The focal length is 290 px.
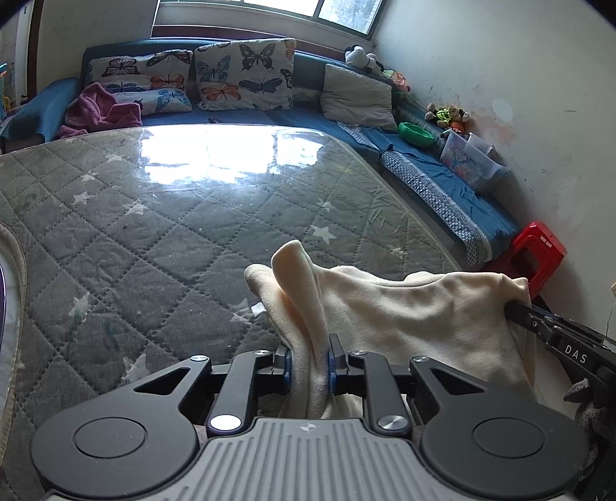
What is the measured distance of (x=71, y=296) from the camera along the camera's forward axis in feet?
0.527

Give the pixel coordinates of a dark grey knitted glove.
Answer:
(591, 416)

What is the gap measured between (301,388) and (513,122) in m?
2.047

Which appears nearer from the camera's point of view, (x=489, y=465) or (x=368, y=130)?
(x=489, y=465)

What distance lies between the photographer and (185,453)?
0.048 metres

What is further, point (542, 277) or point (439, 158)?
point (439, 158)

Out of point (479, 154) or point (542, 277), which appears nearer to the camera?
point (542, 277)

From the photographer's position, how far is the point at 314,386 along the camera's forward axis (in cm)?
13.5

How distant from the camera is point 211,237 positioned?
244 millimetres

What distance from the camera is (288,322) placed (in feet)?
0.499

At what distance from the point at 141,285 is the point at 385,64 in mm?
2839

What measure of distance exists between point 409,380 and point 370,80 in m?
2.142

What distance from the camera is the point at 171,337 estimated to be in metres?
0.173

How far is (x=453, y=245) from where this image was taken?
3.908 feet

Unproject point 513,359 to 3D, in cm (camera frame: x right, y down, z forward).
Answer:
(18.0, 7.8, 19.5)

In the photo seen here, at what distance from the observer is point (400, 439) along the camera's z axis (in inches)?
2.19

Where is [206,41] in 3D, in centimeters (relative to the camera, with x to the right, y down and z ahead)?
(-60.3, -135.2, 120.4)

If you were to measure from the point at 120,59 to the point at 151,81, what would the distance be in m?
0.246
